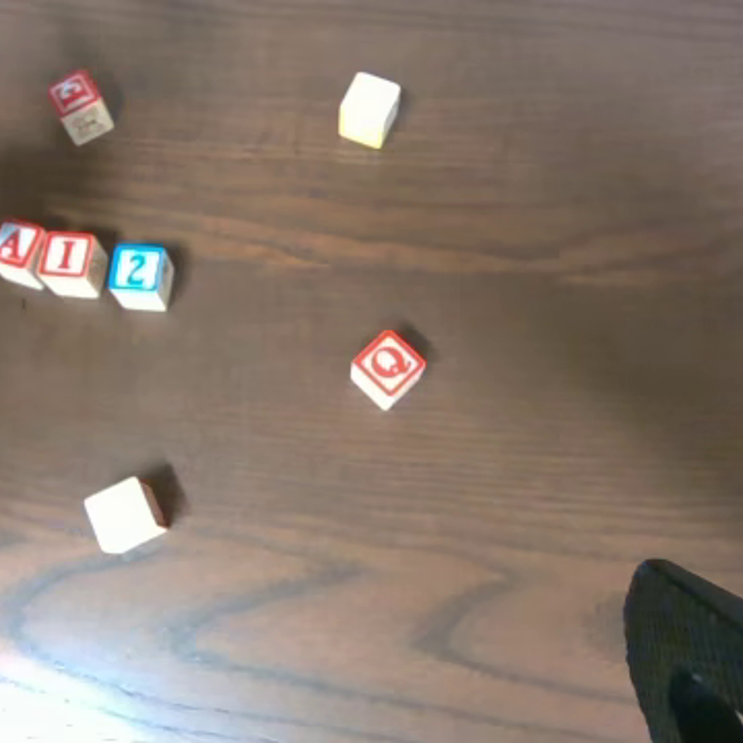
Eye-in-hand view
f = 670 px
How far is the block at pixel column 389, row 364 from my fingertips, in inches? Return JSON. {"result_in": 11.3}
